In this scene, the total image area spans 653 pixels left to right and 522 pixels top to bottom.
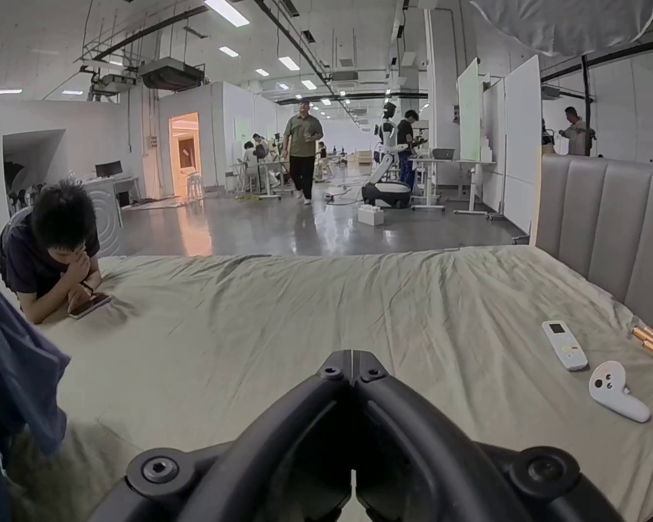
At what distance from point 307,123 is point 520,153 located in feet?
10.156

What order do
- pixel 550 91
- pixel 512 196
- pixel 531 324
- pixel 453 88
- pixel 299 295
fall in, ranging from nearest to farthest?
1. pixel 531 324
2. pixel 299 295
3. pixel 512 196
4. pixel 453 88
5. pixel 550 91

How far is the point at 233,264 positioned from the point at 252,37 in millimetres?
7288

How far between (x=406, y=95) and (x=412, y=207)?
4012mm

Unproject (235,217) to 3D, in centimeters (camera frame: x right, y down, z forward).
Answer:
(-143.9, -65.9, 424.1)

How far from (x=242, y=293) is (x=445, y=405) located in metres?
0.561

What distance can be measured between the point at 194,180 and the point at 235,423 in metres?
6.700

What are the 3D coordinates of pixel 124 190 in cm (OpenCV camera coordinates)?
(-537.5, -168.9, 601.8)

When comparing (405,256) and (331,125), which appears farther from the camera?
(331,125)

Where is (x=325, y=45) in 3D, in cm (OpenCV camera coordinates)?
(-15.3, -574.5, 603.5)

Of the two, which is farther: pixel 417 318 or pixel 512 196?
pixel 512 196

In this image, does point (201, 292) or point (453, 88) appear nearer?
point (201, 292)

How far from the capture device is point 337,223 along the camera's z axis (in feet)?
11.136

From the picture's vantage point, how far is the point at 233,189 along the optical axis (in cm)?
653.5

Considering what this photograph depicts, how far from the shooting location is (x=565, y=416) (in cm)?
26.1

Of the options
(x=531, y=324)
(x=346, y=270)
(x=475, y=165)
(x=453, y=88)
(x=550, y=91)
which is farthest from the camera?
(x=550, y=91)

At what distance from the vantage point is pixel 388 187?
3.750 m

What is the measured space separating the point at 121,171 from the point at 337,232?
6.530 meters

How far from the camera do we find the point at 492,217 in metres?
3.013

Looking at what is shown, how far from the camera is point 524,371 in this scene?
36.5 cm

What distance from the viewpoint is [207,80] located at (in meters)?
6.077

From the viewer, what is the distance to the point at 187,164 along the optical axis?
6835 millimetres

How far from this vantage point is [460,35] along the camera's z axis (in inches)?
159.28
